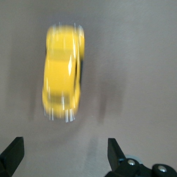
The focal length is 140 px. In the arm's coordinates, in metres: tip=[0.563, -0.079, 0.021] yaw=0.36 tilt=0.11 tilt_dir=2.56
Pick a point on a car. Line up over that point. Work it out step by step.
Car: pixel (63, 87)
Where the gripper would land: (69, 132)
Gap right in the image ~ -0.001 m
Gap up in the image ~ 0.061 m
Image right, in the arm's axes = (cos(yaw), sin(yaw)) = (cos(0.36), sin(0.36)) = (0.936, 0.352)
Image up, in the arm's axes = (-sin(yaw), cos(yaw)) = (-0.352, 0.936)
Move = gap right * image right + gap up * image up = -0.001 * (0.936, 0.352) + 0.061 * (-0.352, 0.936) = (-0.022, 0.057) m
Target = tip + move = (0.563, -0.079) + (-0.022, 0.057) = (0.541, -0.022) m
Distance to move = sqrt((-0.022)**2 + 0.057**2) = 0.061 m
Already lined up (within 0.02 m)? 0.061 >= 0.02, so no
